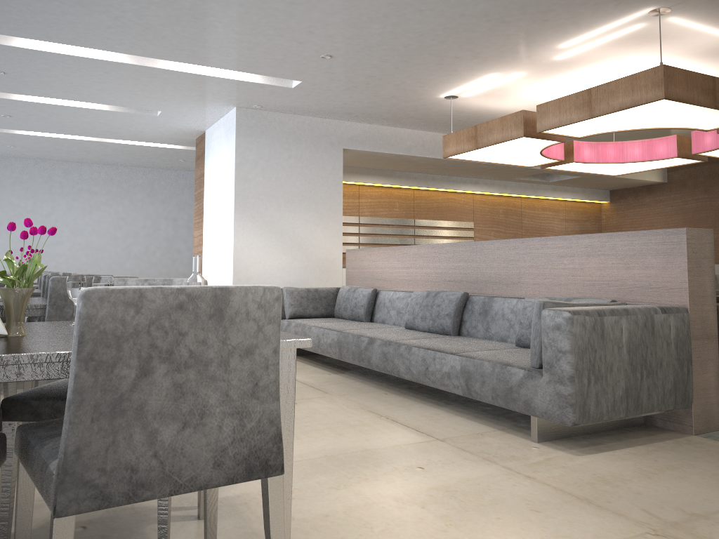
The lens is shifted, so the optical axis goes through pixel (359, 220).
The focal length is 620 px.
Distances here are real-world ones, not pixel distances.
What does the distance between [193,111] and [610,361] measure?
17.2 ft

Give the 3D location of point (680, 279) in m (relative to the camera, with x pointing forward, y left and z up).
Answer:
(3.09, -1.60, -0.29)

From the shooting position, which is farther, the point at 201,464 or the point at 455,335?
the point at 455,335

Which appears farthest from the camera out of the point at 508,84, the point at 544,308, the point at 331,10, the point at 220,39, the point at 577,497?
the point at 508,84

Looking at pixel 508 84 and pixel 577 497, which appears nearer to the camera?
pixel 577 497

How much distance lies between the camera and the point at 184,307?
1.13m

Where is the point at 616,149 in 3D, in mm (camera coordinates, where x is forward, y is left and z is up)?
(6376, -2636, 735)

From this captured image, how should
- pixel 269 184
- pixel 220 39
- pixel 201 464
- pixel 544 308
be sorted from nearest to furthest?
pixel 201 464 < pixel 544 308 < pixel 220 39 < pixel 269 184

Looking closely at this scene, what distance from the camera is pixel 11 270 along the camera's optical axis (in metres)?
1.47

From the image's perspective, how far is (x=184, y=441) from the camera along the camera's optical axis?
114 centimetres

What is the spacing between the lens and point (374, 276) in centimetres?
585

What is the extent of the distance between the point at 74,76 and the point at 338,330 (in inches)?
129

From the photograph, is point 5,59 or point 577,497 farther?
point 5,59

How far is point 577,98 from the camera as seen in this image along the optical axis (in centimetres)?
461

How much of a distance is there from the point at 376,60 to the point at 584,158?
8.58 feet

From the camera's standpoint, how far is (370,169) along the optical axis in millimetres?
8478

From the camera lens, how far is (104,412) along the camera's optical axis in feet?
3.49

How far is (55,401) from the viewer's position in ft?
5.48

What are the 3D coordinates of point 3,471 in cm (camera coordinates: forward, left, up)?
(167, 96, -68)

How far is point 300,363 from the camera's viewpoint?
5.27 m

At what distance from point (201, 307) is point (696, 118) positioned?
444 cm

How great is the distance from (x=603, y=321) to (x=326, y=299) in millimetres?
3476

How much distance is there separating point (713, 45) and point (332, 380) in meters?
3.81
